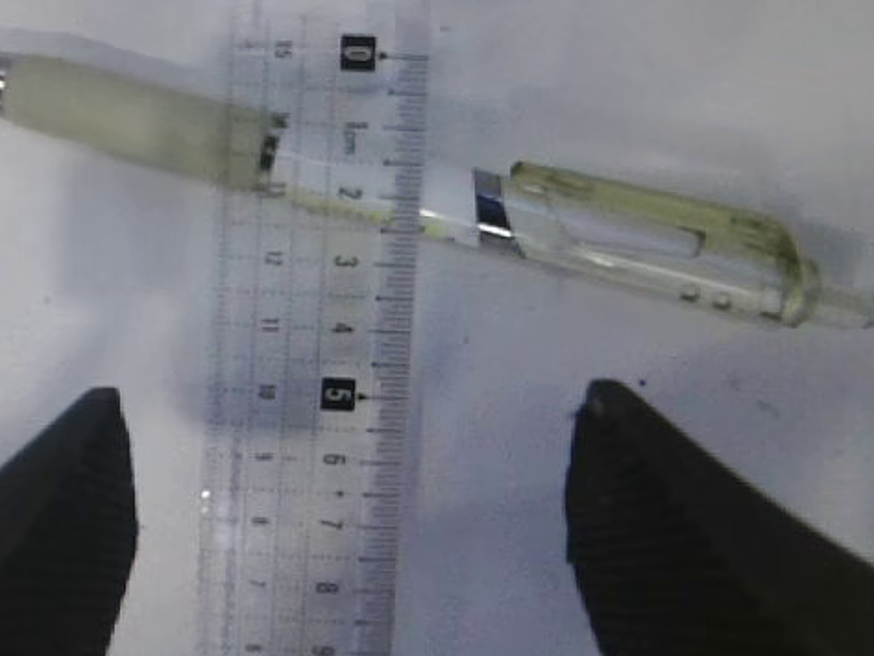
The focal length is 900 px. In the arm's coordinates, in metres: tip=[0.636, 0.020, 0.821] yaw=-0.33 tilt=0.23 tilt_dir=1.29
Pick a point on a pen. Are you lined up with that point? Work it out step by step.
Pen: at (132, 126)
Going straight down, the gripper lands at: (345, 348)
Error right in the picture ≈ -0.032 m
Error up in the picture ≈ 0.035 m
Picture right, in the arm's axes = (cos(yaw), sin(yaw)) = (cos(-0.33), sin(-0.33)) = (0.946, -0.324)
Picture up, in the arm's axes = (-sin(yaw), cos(yaw)) = (0.324, 0.946)
Move = error right × picture right + error up × picture up = -0.032 × (0.946, -0.324) + 0.035 × (0.324, 0.946) = (-0.019, 0.043) m
New position = tip + move = (0.636, 0.020) + (-0.019, 0.043) = (0.617, 0.063) m
Distance to move = √((-0.019)² + 0.043²) = 0.047 m
Lined up (within 0.02 m)? 0.047 ≥ 0.02, so no
